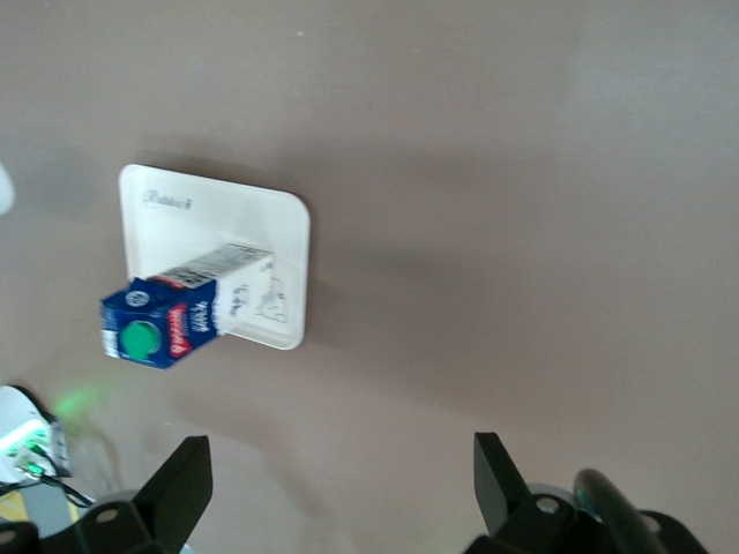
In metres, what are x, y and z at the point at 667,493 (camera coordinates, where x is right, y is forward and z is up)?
(0.331, 0.496, -0.241)

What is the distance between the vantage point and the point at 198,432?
2.518 ft

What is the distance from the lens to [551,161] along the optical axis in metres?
0.435

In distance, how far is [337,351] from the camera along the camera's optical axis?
0.602 m

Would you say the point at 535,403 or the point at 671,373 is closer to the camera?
the point at 671,373

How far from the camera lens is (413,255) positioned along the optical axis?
519 millimetres

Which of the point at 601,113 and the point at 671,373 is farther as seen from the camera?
the point at 671,373

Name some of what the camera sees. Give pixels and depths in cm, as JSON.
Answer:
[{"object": "milk", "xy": [173, 317], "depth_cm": 44.9}]

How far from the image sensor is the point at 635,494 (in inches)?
20.08

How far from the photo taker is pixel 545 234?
45.9cm

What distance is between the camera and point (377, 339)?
574 millimetres

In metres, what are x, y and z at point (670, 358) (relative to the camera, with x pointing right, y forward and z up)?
(0.303, 0.451, -0.081)

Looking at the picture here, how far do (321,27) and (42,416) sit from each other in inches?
37.84

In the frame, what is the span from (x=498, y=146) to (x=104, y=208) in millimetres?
587

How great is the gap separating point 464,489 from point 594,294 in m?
0.319

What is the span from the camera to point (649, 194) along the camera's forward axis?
41.3 centimetres

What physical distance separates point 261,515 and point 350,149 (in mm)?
645

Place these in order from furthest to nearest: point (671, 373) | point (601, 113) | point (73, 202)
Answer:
point (73, 202)
point (671, 373)
point (601, 113)
